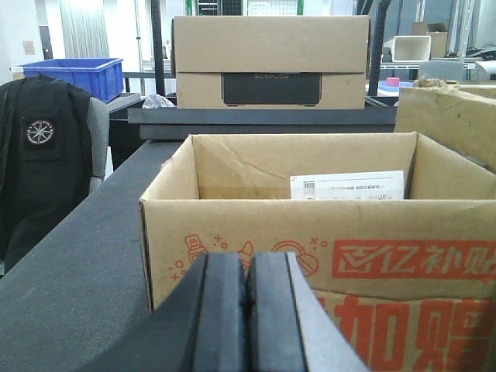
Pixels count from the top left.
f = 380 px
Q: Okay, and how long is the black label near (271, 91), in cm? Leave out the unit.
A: 25.0
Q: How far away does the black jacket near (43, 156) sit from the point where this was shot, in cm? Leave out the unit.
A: 111.6
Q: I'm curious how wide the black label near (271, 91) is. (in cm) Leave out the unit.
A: 7.6
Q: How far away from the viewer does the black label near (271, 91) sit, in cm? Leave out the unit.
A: 96.4
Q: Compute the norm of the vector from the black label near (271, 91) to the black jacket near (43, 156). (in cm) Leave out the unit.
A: 68.4
